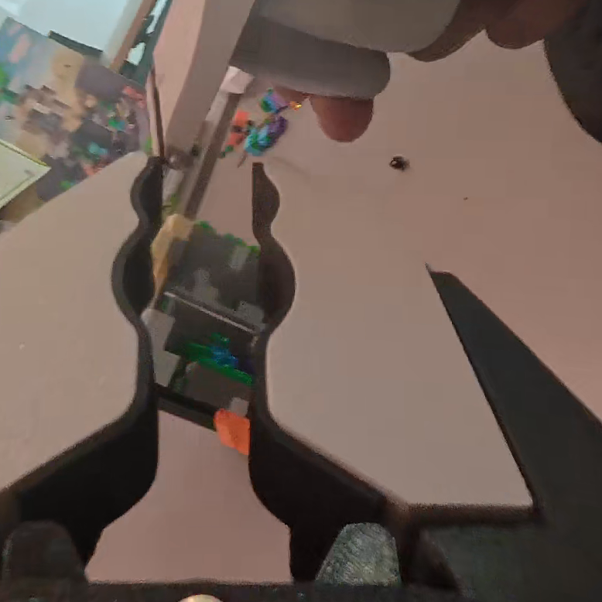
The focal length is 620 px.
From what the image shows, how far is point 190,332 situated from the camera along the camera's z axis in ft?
1.241

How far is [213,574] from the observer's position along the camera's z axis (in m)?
0.356

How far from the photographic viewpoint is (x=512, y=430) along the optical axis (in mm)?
78

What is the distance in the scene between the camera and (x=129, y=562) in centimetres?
44.7

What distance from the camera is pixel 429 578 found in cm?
6.8

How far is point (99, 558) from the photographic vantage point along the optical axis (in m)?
0.490

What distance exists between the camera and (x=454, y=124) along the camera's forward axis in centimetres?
33.2

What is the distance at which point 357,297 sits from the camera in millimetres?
92
